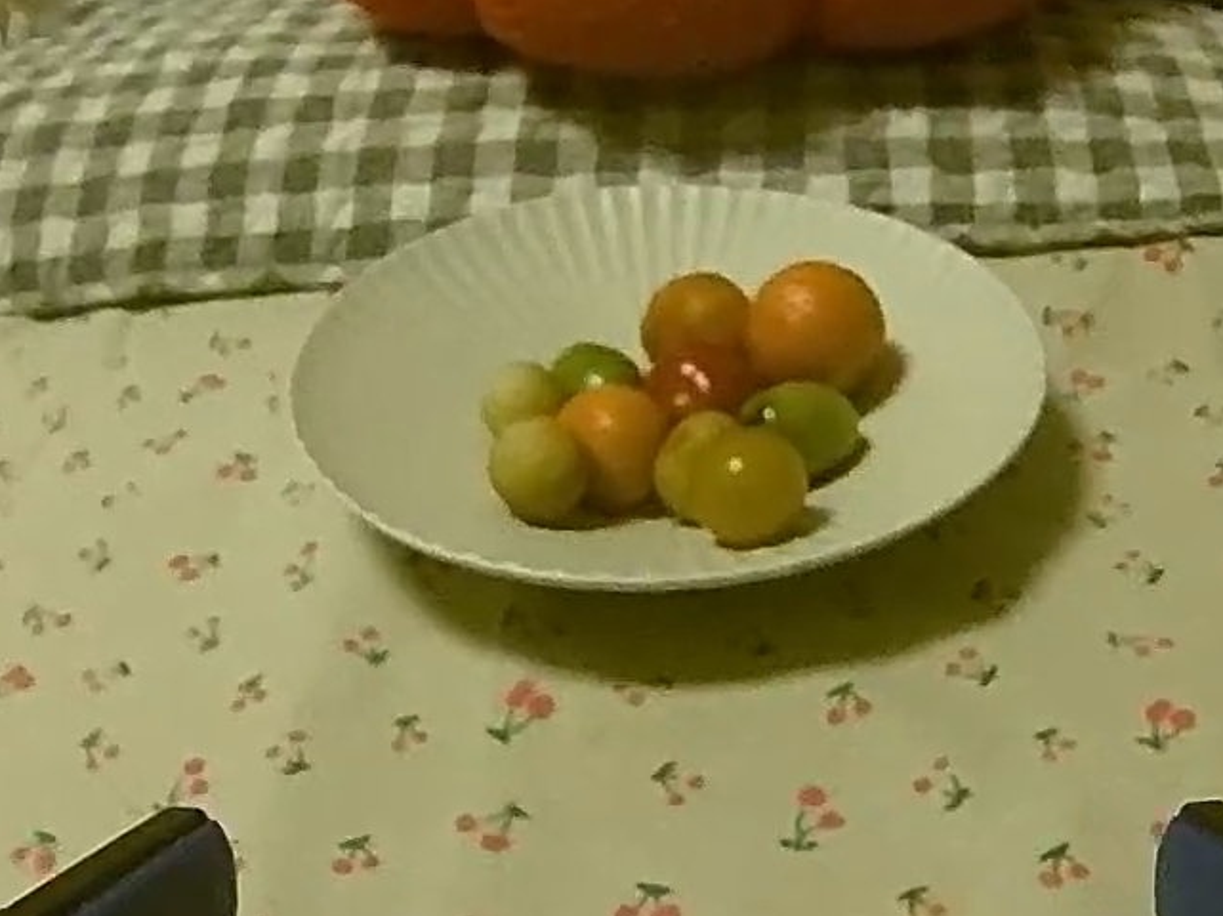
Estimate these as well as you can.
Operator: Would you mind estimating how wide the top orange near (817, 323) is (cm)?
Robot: Approximately 3.9 centimeters
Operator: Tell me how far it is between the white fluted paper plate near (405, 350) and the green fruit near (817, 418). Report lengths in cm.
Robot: Approximately 13.0 centimeters
